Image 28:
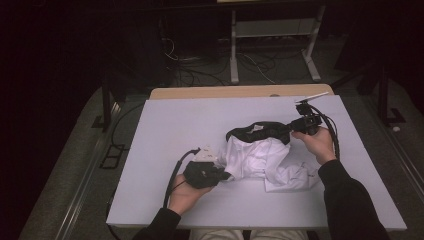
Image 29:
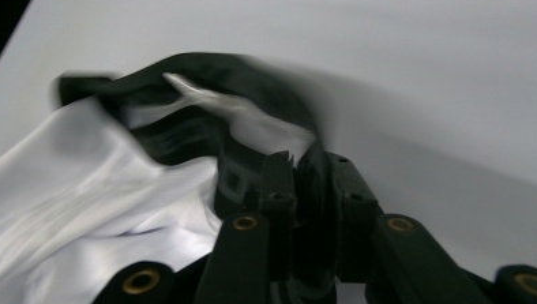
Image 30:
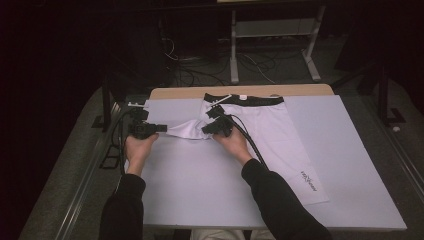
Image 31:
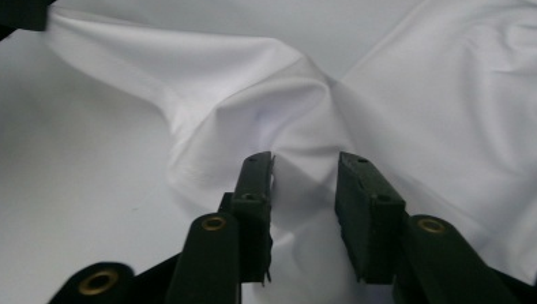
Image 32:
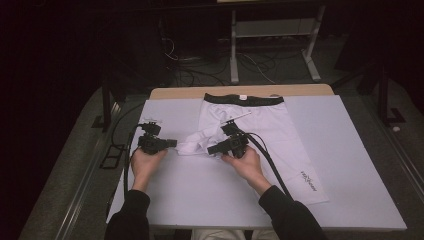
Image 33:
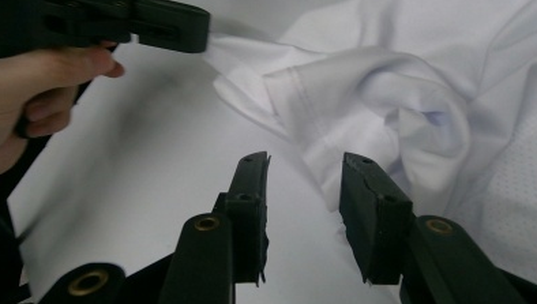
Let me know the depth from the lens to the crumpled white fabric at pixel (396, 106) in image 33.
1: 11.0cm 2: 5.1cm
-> 1: 11.0cm
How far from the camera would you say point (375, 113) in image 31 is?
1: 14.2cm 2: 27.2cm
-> 1: 14.2cm
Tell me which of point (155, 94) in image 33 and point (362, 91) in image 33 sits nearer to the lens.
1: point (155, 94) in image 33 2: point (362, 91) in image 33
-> 2: point (362, 91) in image 33
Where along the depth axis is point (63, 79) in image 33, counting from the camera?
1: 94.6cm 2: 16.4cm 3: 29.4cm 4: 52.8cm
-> 2: 16.4cm
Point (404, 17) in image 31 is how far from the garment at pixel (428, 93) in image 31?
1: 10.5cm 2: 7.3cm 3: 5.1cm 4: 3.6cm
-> 3: 5.1cm
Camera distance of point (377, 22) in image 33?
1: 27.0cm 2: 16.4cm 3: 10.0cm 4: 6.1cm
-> 2: 16.4cm
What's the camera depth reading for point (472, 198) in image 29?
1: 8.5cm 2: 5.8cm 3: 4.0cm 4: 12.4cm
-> 4: 12.4cm
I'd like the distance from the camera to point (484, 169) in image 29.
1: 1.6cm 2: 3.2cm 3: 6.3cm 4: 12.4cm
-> 4: 12.4cm
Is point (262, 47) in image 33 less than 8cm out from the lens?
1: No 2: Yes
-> 1: No
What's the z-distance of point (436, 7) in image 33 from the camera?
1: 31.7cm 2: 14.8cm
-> 2: 14.8cm
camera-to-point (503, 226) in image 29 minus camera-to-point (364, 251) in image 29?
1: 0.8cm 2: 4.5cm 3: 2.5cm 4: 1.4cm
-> 2: 4.5cm
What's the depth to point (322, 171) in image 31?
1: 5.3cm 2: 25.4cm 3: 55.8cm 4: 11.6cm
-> 4: 11.6cm
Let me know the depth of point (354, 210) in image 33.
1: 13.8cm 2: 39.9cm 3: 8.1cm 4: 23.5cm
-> 3: 8.1cm
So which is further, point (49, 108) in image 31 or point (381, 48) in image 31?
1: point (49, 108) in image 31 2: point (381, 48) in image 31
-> 1: point (49, 108) in image 31
